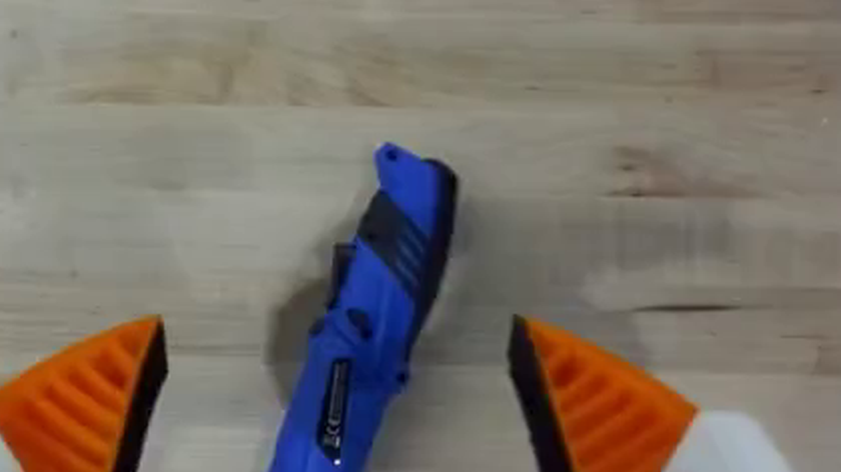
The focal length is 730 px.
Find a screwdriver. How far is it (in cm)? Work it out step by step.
Pixel: (355, 355)
Opposite edges: (309, 349), (405, 383)
Apparent size = √((405 − 309)² + (383 − 349)²) = 102 px
Physical size ≈ 5.2 cm
Distance = focal length × physical size ÷ apparent size = 730 × 5.2 ÷ 102 = 37.2 cm
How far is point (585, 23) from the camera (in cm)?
38.7
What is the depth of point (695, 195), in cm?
38.6
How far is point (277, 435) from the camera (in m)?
0.398
